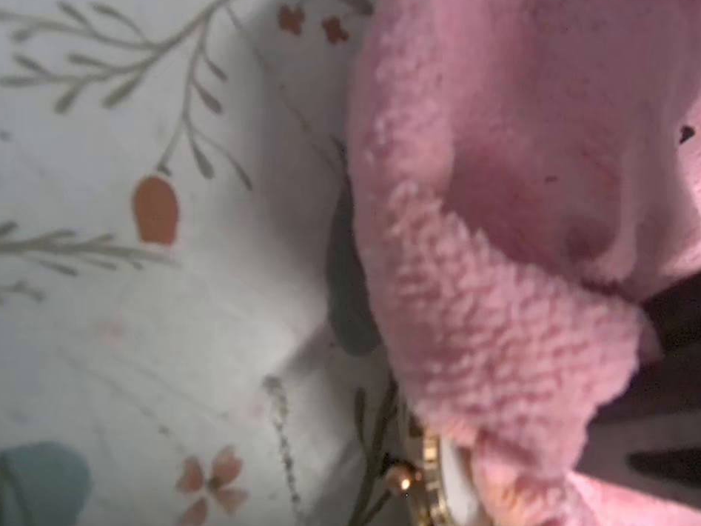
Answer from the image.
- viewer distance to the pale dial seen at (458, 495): 0.078 m.
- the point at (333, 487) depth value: 0.084 m.
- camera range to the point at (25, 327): 0.068 m.
